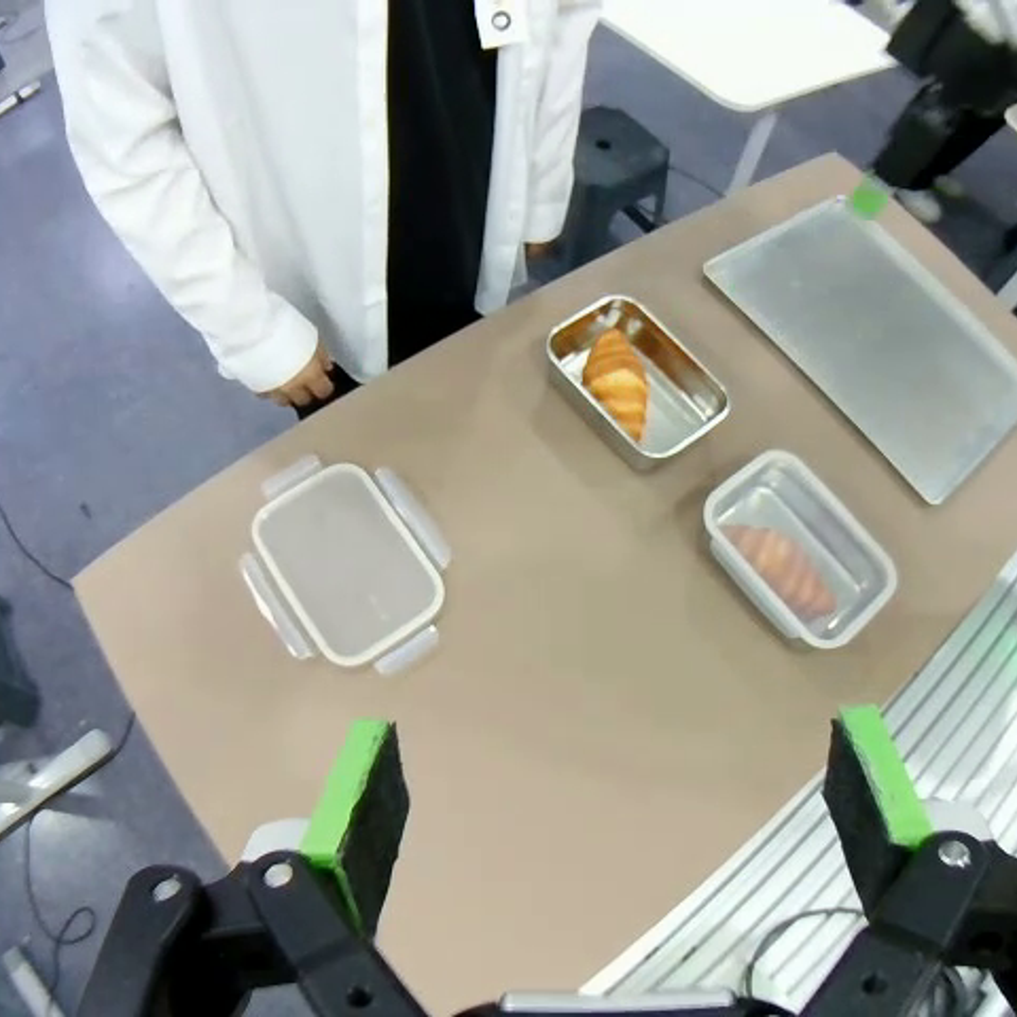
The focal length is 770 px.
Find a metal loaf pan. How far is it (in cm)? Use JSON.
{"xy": [689, 401], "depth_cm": 83.4}
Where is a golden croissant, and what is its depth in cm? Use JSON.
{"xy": [613, 371], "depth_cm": 77.8}
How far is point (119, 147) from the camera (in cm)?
47.3
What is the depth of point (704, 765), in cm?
68.2
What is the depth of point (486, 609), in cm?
70.5
